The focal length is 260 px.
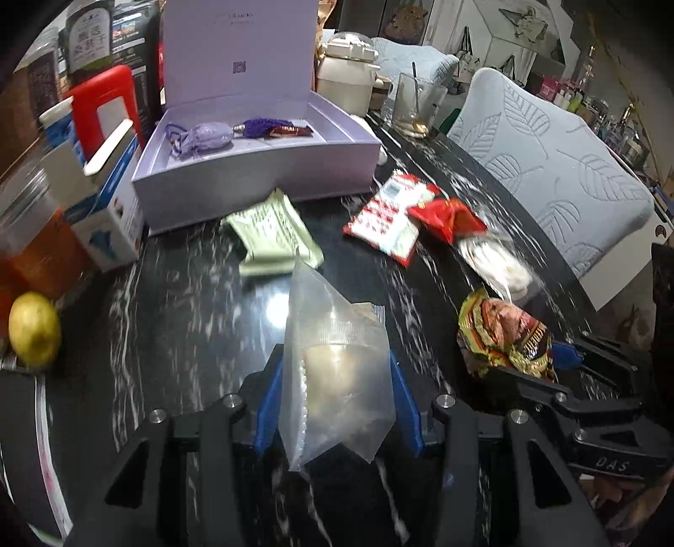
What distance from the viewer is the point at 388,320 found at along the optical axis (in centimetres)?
17.1

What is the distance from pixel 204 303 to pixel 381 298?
0.403 feet

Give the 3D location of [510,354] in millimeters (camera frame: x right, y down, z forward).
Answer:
(100, 40, 119)

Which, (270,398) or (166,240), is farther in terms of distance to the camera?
(166,240)

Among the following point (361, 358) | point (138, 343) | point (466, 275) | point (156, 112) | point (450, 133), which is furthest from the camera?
point (450, 133)

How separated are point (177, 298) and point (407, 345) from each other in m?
0.159

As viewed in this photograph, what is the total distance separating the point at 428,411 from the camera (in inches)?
2.68

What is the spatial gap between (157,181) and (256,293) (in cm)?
12.1

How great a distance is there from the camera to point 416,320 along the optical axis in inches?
6.83

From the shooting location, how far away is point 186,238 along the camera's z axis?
18.7cm

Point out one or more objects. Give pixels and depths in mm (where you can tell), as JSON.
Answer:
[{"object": "red container", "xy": [105, 110]}, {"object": "red snack bag", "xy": [447, 219], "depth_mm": 202}, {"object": "glass", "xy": [415, 105]}, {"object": "cream pot", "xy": [348, 80], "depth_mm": 303}, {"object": "black marble table", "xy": [181, 303], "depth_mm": 154}, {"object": "clear zip bag", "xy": [333, 358]}]

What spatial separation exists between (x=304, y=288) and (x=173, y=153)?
0.311m

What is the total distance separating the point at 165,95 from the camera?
227 mm

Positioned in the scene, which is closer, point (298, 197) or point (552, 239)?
point (298, 197)

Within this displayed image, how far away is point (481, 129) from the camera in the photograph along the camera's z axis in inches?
15.79

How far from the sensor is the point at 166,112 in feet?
0.773

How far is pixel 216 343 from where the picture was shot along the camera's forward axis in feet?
0.472

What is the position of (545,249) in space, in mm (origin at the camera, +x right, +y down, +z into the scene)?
(288, -48, 266)
